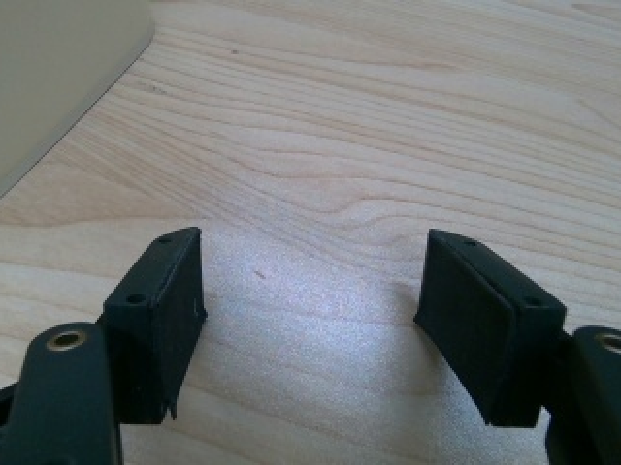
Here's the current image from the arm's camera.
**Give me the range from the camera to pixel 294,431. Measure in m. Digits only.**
0.094

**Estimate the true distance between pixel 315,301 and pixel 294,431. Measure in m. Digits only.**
0.031

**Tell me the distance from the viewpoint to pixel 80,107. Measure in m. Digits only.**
0.135

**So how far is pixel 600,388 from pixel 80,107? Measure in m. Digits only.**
0.152

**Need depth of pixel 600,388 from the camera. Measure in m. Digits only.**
0.057

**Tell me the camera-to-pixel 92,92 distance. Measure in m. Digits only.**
0.138

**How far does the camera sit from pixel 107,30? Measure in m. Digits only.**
0.135

